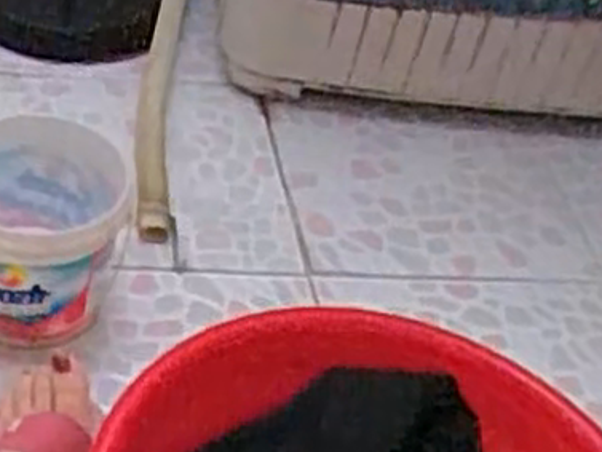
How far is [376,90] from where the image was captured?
4.007 ft

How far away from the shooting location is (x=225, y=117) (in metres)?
1.190

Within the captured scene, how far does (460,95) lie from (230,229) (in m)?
0.309

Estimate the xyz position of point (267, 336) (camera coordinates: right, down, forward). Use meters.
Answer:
(-0.025, 0.076, 0.815)

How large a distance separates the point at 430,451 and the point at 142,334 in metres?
0.287

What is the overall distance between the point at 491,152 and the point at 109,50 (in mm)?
439

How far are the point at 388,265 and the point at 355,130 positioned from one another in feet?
0.597

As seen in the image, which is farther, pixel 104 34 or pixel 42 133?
pixel 104 34

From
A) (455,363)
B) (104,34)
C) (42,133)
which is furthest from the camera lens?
(104,34)

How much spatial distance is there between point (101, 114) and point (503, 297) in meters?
0.424

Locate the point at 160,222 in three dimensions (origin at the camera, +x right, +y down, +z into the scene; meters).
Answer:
(-0.129, -0.003, 1.050)

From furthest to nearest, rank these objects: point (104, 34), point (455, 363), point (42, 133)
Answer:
1. point (104, 34)
2. point (42, 133)
3. point (455, 363)

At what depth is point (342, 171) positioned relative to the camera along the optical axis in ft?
3.803

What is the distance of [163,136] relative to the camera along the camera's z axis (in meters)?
1.123

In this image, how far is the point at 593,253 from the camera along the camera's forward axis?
3.677ft

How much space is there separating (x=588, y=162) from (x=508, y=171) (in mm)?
82

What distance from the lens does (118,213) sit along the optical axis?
860mm

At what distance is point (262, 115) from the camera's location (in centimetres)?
120.1

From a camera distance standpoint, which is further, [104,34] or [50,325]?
[104,34]

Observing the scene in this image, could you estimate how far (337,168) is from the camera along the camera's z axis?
1.161 meters

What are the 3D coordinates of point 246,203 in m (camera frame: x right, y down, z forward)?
(-0.053, -0.022, 1.103)

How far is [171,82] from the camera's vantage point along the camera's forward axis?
1.199 m
